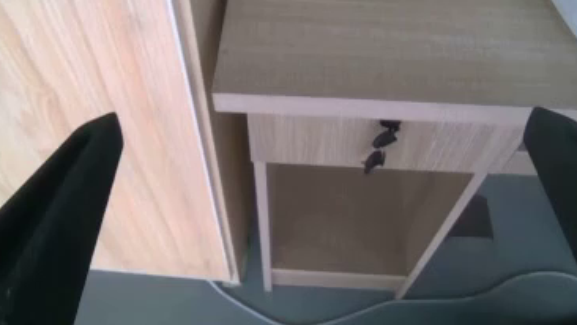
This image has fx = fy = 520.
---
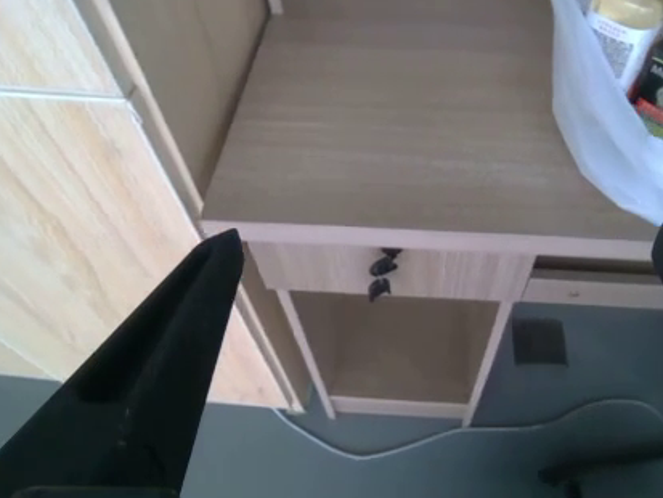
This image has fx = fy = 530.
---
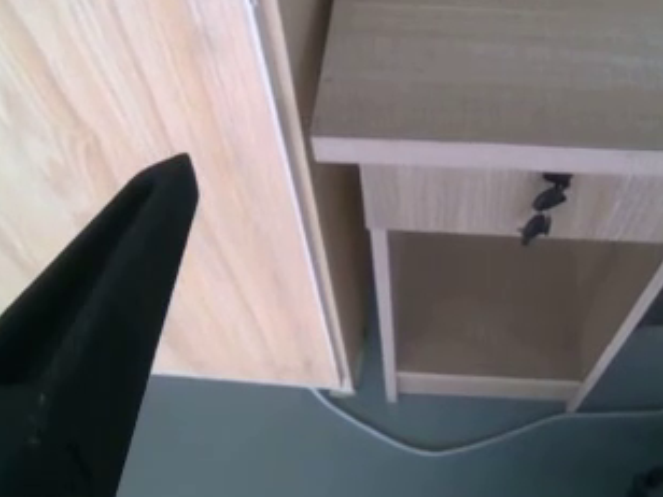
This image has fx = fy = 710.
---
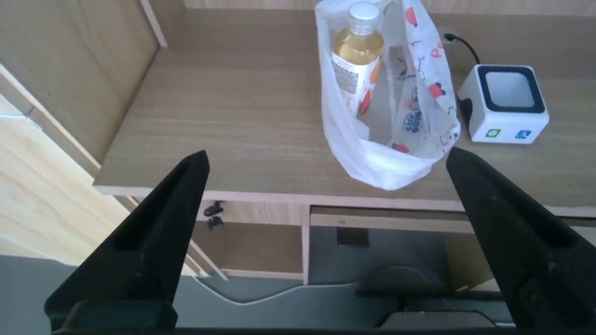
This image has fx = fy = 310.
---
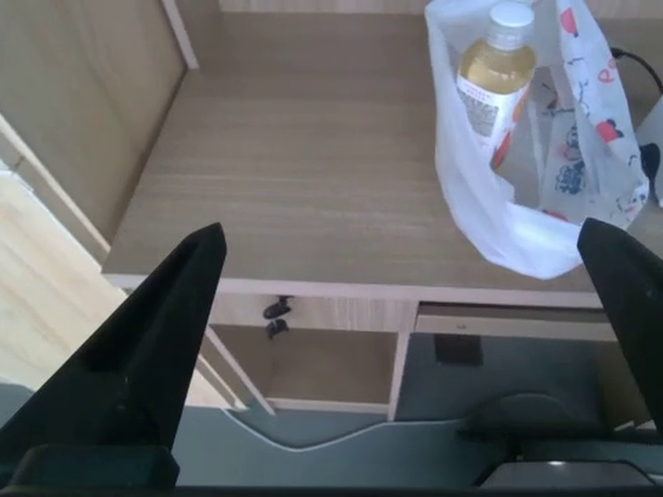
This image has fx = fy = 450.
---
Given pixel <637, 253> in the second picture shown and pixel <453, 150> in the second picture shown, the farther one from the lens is pixel <453, 150> in the second picture shown.
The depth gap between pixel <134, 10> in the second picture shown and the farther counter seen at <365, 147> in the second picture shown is 0.119m.
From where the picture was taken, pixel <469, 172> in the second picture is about 0.499m away.
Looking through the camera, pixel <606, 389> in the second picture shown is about 1.055m away.
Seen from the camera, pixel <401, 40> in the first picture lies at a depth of 0.517m.
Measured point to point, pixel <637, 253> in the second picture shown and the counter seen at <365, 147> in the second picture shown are 0.273m apart.
